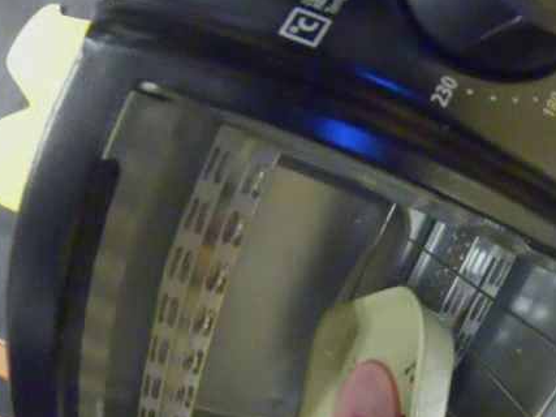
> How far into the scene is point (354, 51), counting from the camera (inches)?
2.4 inches.
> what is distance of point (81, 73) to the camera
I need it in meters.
0.068 meters.
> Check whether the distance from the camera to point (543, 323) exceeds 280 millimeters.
No.
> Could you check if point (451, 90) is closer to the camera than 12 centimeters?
Yes.
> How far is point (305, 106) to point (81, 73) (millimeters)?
43 millimeters.
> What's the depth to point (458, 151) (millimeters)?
68 millimeters.
